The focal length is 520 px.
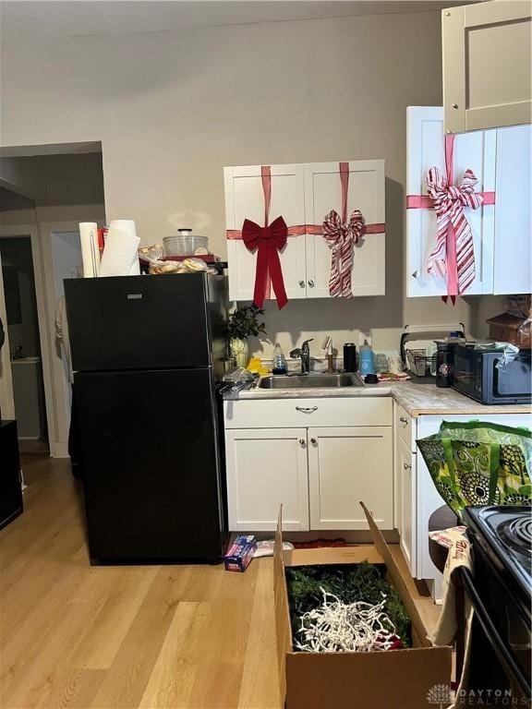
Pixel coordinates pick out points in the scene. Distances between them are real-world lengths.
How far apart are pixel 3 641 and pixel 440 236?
8.74ft

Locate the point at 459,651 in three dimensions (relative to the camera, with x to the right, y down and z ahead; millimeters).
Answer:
(389, 598, 1050)

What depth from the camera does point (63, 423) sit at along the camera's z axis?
15.2 feet

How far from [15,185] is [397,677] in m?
4.02

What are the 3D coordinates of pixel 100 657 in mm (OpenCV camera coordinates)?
(-650, 1189, 2045)

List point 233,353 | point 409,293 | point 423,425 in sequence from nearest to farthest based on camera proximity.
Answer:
point 423,425, point 409,293, point 233,353

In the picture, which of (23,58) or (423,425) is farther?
(23,58)

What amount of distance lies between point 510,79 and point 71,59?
2.87 m

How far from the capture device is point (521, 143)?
8.19ft

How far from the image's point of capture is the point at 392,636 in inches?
57.6

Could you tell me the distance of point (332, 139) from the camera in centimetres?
310

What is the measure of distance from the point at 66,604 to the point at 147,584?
0.37m

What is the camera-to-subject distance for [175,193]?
3.20m

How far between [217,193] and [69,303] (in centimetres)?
117

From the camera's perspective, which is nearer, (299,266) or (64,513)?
(299,266)

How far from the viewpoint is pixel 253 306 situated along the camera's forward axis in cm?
321

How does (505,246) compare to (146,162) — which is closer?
(505,246)

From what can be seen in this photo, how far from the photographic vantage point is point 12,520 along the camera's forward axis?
3377mm

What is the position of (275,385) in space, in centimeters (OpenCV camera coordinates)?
(6, 18, 310)

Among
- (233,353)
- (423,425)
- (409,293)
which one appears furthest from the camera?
(233,353)

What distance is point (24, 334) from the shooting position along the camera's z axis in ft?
17.7

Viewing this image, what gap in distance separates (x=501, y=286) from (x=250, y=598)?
1.93m

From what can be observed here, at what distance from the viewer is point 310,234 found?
285 cm
